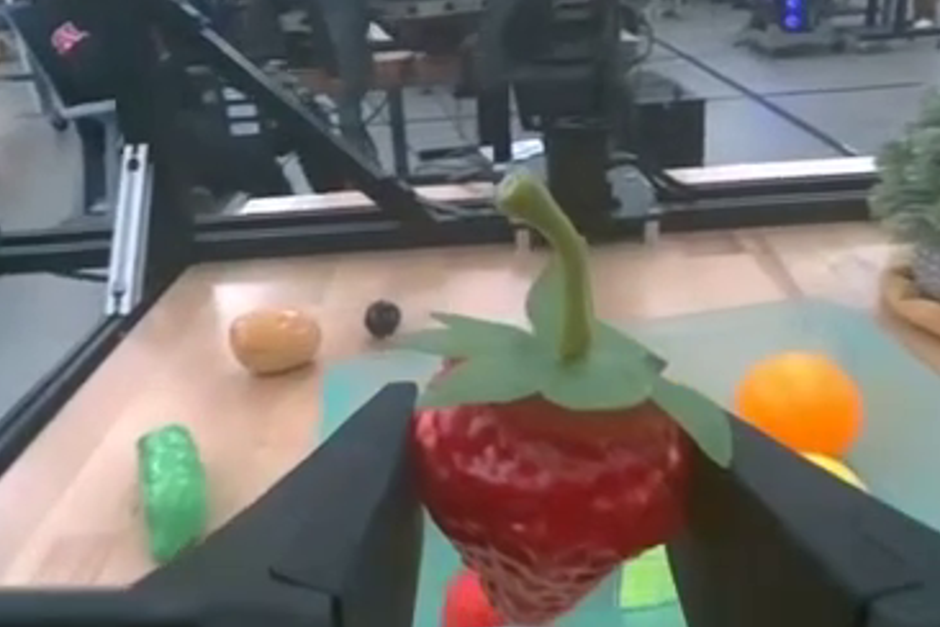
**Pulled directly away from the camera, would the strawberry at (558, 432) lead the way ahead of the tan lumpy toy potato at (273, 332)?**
no

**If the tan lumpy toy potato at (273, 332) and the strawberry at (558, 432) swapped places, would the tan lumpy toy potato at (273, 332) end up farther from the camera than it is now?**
no

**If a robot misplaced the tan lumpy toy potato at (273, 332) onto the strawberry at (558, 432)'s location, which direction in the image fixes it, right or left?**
left

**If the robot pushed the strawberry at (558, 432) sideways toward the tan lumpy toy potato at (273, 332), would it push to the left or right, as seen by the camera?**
left

